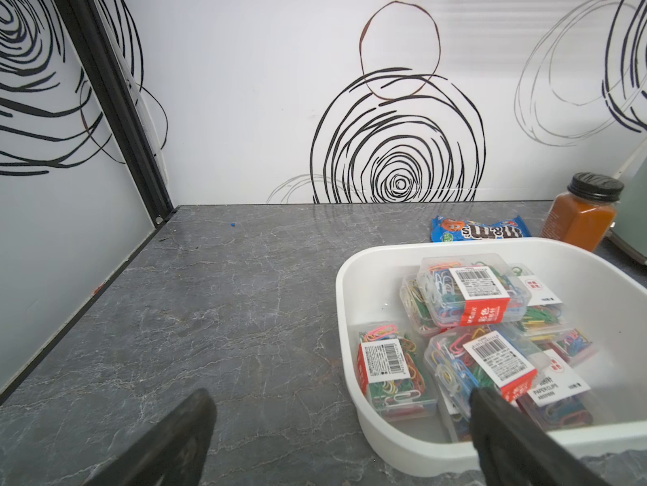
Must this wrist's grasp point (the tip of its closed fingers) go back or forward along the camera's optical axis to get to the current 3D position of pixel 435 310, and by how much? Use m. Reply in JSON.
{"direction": "forward", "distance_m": 0.102}

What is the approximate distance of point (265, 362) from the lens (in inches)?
9.51

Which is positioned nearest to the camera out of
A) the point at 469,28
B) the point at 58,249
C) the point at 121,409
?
the point at 121,409

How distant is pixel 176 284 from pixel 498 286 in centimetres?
33.2

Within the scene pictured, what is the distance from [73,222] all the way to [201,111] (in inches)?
9.11

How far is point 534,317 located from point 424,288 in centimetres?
8.9

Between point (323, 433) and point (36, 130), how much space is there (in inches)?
17.02

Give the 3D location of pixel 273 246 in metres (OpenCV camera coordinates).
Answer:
(-0.067, 0.005, 0.381)

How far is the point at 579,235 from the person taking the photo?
0.273m

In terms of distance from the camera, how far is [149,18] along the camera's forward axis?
402mm

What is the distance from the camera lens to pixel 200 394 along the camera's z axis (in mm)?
91

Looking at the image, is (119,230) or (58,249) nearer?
(58,249)

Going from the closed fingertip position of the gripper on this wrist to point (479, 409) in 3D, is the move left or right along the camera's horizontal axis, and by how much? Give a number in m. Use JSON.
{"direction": "right", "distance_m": 0.045}

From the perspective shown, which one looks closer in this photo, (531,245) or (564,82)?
(531,245)

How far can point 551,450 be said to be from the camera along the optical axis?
6.0cm

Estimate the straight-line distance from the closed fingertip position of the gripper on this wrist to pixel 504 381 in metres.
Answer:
0.130

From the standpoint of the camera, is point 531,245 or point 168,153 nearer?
point 531,245

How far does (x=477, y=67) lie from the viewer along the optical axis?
408 mm

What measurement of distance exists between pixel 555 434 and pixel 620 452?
0.100 metres

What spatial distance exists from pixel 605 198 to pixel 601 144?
1.039 feet

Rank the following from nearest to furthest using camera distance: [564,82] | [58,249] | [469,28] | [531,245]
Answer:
[531,245] → [58,249] → [469,28] → [564,82]

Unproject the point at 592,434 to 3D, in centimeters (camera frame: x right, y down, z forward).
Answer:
(13.5, 8.9, 12.5)

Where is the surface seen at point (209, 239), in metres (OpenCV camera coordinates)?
(-0.162, -0.005, 0.402)

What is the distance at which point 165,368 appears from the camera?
0.244 m

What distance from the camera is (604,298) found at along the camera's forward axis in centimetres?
22.1

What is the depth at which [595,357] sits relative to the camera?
0.220m

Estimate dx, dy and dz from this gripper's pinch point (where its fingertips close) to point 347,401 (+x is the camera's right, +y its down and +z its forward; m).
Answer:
(0.012, 0.065, 0.115)
